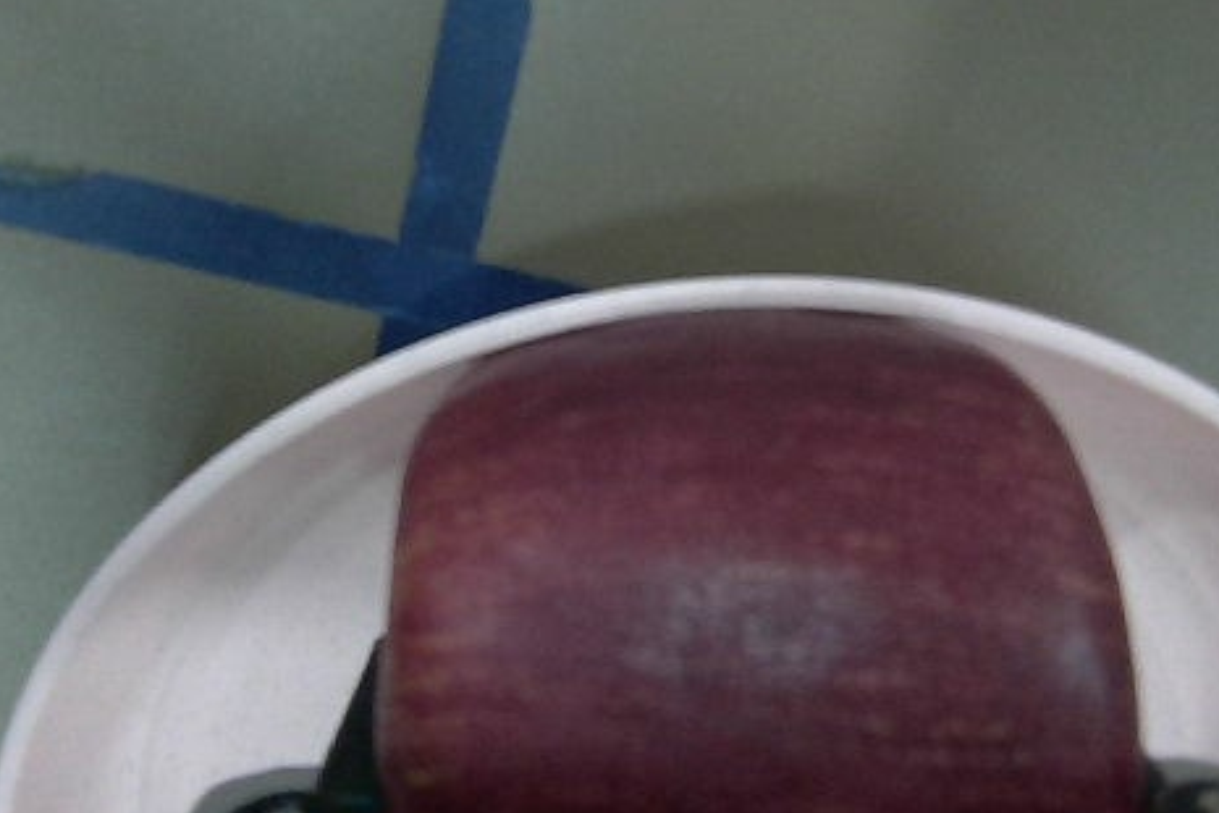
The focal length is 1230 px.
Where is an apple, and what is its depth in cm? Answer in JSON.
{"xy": [756, 717], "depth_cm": 10.3}
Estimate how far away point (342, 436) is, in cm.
14.2
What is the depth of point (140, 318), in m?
0.158
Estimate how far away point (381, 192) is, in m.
0.152
